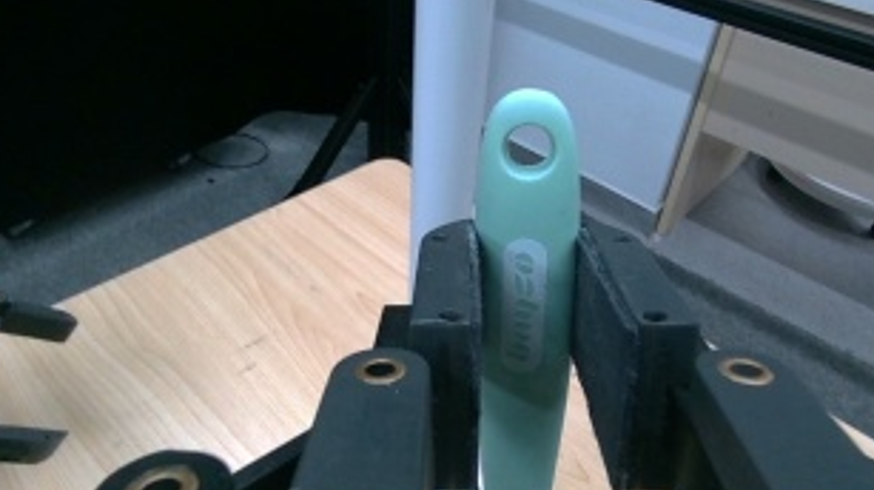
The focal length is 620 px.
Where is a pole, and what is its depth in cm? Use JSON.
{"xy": [456, 49], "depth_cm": 14.8}
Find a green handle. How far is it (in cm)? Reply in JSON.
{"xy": [525, 306], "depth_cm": 10.5}
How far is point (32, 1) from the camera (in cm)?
124.2
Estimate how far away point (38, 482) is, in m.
0.40
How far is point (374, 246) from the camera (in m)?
0.62
